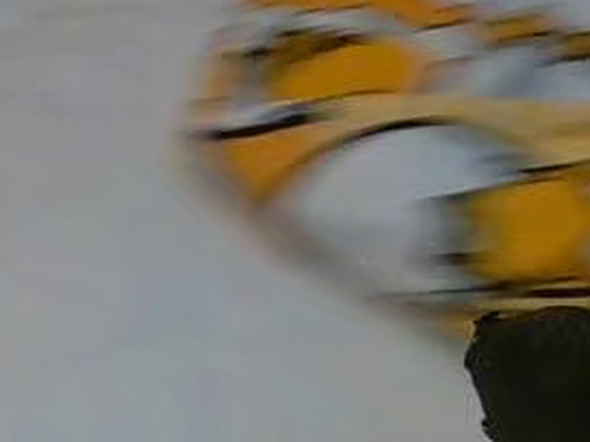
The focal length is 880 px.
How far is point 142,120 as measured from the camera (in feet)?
1.656

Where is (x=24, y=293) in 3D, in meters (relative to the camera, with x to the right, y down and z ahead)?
(-0.122, 0.033, 0.384)

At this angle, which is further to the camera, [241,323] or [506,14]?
[506,14]

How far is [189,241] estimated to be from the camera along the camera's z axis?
411 mm

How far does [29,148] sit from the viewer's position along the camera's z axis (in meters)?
0.485

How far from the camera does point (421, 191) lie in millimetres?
383

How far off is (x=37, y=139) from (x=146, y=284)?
15.3cm

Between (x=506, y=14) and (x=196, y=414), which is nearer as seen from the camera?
(x=196, y=414)

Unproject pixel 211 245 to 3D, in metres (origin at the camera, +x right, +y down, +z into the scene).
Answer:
(-0.040, 0.012, 0.408)

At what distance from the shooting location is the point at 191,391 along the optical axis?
0.336 metres

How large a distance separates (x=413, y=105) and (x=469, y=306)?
123 millimetres

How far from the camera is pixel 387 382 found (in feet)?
1.108

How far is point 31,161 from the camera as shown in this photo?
472mm

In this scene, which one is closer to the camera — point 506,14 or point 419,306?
point 419,306

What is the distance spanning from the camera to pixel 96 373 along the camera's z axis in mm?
344

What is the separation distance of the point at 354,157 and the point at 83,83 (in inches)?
8.73

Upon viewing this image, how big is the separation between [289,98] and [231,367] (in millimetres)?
194

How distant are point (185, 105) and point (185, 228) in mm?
121

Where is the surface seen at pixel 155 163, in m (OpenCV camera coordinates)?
(-0.075, -0.031, 0.465)

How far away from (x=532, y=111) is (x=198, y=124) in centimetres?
17.4

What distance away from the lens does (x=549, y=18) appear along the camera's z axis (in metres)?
0.566
